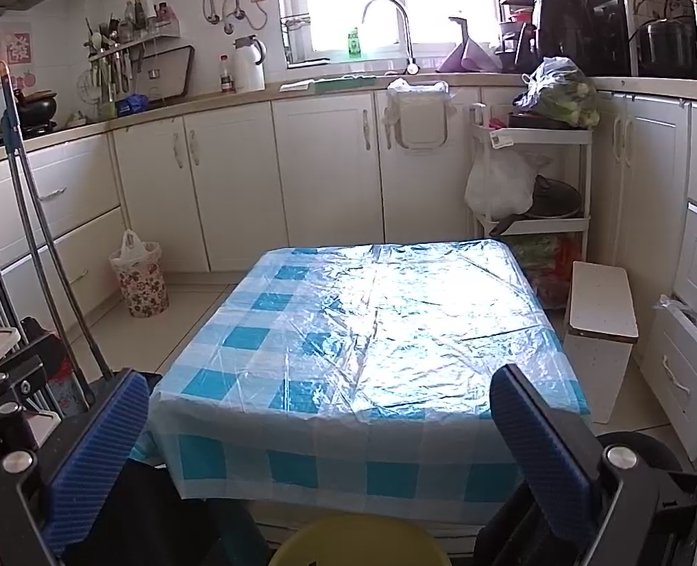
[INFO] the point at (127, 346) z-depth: 137 cm.
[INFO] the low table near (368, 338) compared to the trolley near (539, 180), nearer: The low table.
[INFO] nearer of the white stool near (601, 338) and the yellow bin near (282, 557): The yellow bin.
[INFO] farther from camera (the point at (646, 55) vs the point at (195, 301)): The point at (195, 301).
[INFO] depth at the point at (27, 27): 135 cm.
